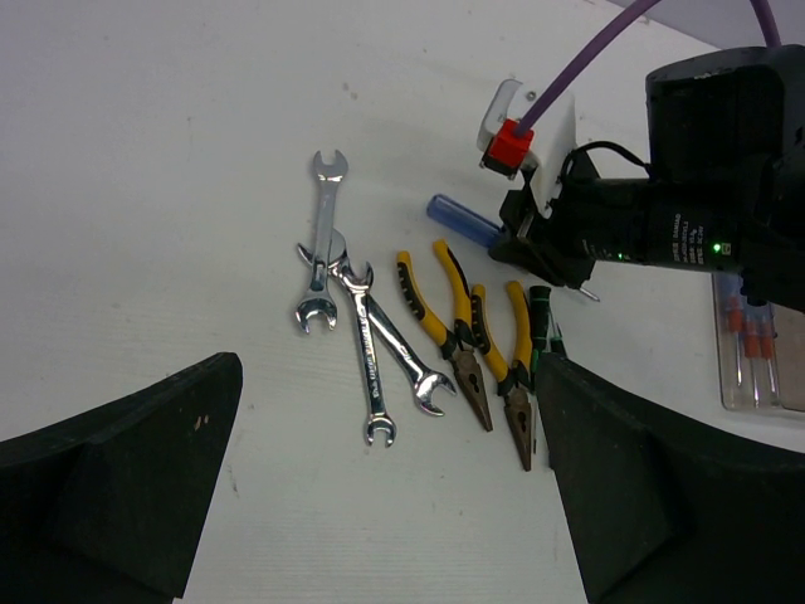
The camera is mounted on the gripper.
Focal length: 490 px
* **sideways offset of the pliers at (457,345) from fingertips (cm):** right: 4.8
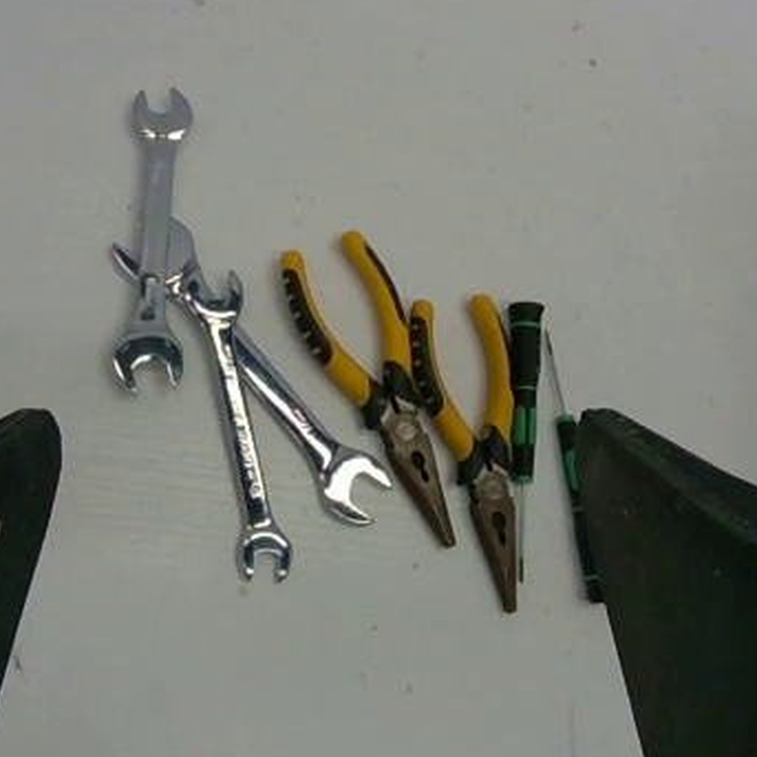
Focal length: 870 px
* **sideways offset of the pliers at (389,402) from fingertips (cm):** right: 2.6
